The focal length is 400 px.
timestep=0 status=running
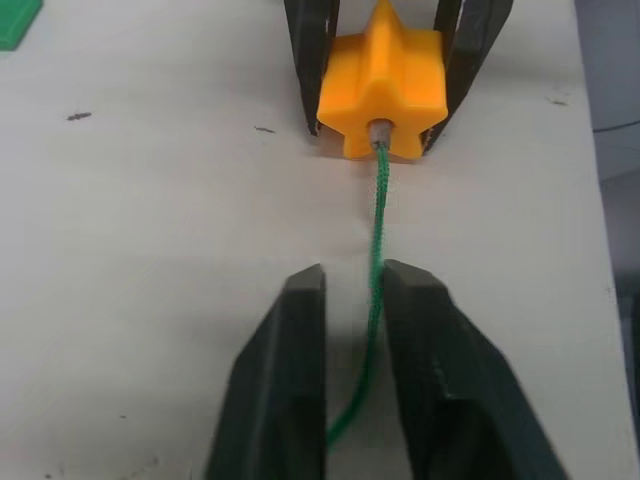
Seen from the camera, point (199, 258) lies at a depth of 10.7 centimeters.
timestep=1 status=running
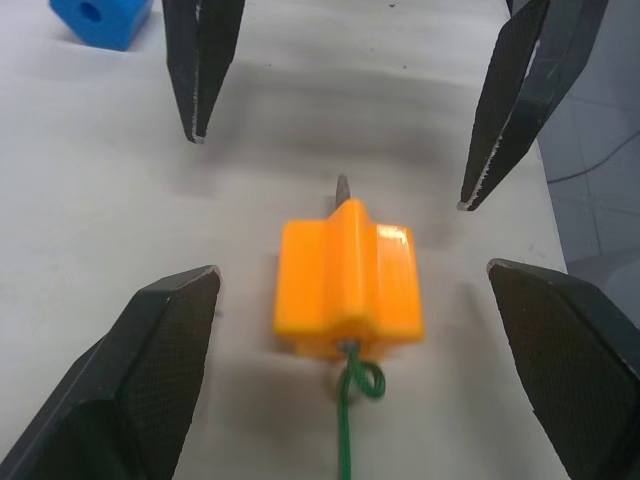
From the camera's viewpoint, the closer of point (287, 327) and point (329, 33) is point (287, 327).
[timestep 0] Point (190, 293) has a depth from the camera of 10.3 centimeters.
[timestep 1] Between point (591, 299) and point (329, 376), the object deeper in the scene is point (329, 376).
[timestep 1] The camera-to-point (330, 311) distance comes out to 8.2 centimeters.
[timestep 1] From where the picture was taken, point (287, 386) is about 9.7 centimeters away.
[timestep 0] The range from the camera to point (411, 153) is 11.7 centimeters.
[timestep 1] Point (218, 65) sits 10.5 centimeters from the camera.
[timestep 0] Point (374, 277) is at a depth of 10.3 centimeters.
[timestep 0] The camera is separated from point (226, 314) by 10.0 centimeters.
